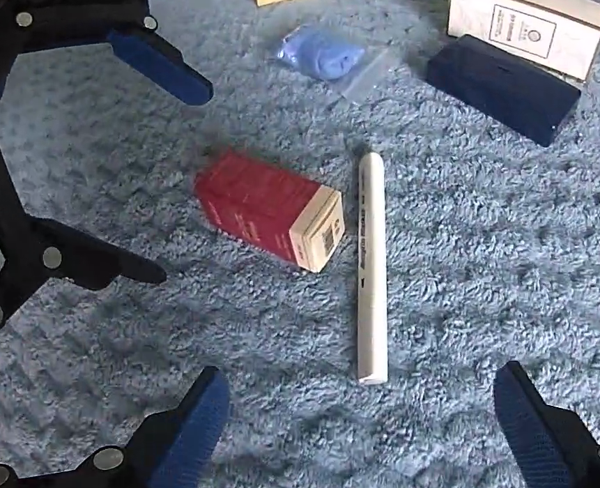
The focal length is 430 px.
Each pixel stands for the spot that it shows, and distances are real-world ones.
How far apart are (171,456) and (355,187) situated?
171 mm

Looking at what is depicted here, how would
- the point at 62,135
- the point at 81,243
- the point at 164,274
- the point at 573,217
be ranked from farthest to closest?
1. the point at 62,135
2. the point at 573,217
3. the point at 164,274
4. the point at 81,243

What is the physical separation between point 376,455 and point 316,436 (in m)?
0.026

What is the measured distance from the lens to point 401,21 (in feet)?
0.985

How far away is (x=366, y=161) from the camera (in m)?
0.218

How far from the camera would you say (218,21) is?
34.2 centimetres

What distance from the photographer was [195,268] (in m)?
0.215

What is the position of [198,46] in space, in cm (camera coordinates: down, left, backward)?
(-16.4, 8.9, -32.6)

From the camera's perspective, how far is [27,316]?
0.222 meters

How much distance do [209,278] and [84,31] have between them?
131 millimetres

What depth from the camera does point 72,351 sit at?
0.676ft

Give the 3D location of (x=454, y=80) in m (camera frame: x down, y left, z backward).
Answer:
(-0.102, -0.092, -0.239)

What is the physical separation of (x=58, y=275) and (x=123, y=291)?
0.304 ft

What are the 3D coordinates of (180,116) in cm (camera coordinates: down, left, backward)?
(-8.7, 8.4, -28.0)

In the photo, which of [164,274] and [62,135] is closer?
[164,274]

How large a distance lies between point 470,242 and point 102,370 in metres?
0.195

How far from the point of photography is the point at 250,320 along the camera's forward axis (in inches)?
7.78

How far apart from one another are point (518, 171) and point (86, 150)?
0.949 feet

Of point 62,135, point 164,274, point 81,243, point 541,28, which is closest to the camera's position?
point 81,243

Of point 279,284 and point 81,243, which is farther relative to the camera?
point 279,284

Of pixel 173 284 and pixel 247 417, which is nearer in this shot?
pixel 247 417

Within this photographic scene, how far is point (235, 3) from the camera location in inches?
14.06

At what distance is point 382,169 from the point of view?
226 mm
